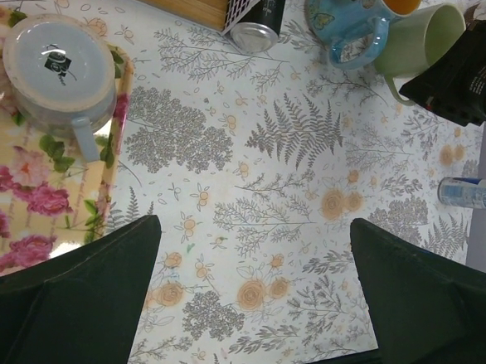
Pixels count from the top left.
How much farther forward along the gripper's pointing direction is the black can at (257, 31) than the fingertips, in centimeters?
26.3
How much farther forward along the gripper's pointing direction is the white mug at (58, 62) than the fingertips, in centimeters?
12.7
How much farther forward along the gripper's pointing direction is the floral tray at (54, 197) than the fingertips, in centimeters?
10.3
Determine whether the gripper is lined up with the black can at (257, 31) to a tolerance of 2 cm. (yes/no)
No
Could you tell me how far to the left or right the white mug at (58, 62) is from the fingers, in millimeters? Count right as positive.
-138
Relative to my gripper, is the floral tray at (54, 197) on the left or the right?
left
